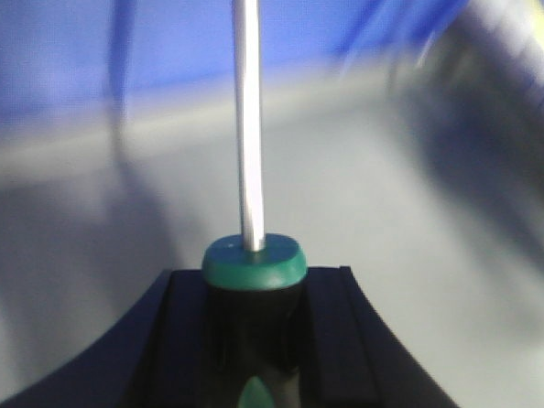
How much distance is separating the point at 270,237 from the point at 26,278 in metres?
0.11

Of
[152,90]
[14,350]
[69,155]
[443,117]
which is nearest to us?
[14,350]

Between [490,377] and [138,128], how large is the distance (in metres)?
0.20

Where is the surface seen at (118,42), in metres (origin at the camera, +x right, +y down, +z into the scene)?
(-0.064, -0.067, 0.184)

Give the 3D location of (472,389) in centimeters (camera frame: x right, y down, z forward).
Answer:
(8.8, 8.1, 20.6)

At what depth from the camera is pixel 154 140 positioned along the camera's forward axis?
208 mm

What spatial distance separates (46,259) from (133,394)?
125 millimetres

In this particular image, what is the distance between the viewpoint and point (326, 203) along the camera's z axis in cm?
22.5

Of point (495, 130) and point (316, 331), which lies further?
point (495, 130)

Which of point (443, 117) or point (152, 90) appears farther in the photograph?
point (443, 117)

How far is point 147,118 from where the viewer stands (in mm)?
212

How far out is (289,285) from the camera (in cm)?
9.4

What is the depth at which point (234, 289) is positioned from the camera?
3.68 inches

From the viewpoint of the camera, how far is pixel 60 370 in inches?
2.92

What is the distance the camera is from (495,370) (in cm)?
21.7

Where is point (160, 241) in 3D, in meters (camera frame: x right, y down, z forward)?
(-0.047, 0.016, 0.191)

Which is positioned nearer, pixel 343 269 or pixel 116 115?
pixel 343 269

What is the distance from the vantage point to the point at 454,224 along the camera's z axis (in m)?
0.24

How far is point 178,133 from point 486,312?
0.579 feet

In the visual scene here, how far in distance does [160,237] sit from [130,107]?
6.8cm

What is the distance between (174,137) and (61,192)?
0.182 ft

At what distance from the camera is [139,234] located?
7.43 inches

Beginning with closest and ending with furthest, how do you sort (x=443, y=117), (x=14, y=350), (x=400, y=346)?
(x=400, y=346), (x=14, y=350), (x=443, y=117)
